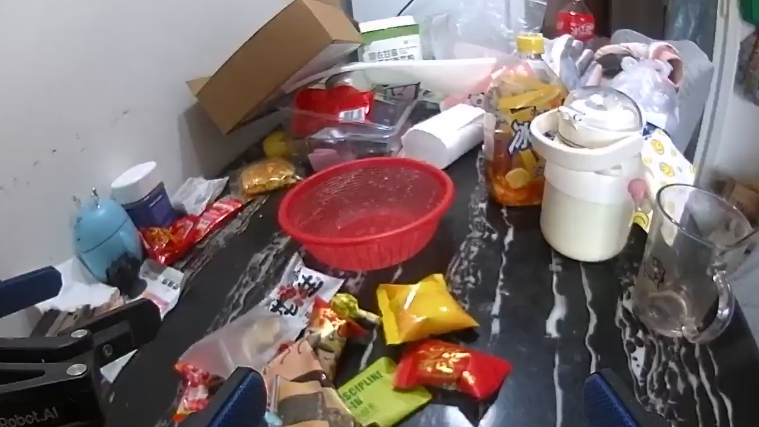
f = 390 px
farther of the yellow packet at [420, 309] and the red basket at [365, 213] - the red basket
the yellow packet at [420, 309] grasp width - 60 millimetres
